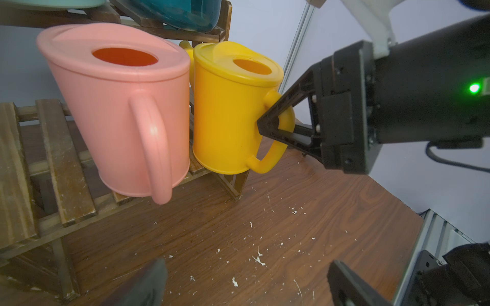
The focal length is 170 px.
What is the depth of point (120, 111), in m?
0.119
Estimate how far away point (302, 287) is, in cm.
31.2
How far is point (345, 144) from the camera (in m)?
0.114
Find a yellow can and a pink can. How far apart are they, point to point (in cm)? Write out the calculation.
Yellow can: at (235, 78), depth ~ 16.0 cm
Pink can: at (120, 71), depth ~ 10.5 cm
Difference across the image ~ 7.1 cm
Depth difference = 16.0 - 10.5 = 5.5 cm
Total distance = sqrt(difference across the image**2 + depth difference**2) = sqrt(7.1**2 + 5.5**2) = 9.0 cm
